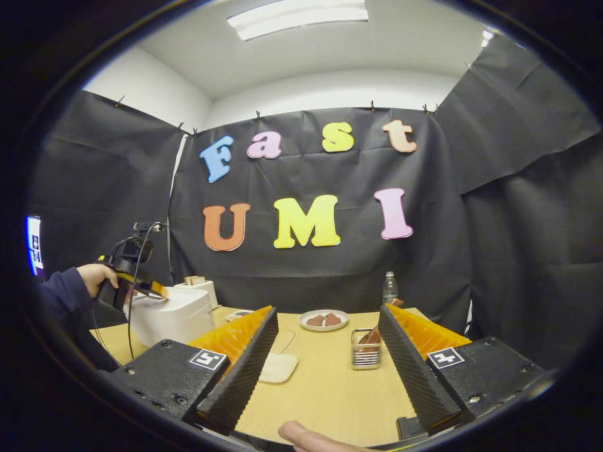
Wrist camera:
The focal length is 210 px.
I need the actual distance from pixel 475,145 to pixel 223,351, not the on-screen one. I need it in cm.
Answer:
123.3
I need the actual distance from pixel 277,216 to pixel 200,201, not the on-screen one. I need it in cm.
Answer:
52.0
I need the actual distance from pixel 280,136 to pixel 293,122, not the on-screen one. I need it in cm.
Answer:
15.5
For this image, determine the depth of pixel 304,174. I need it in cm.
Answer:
114.2
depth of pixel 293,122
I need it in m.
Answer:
1.208
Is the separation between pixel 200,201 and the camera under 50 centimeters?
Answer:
No.
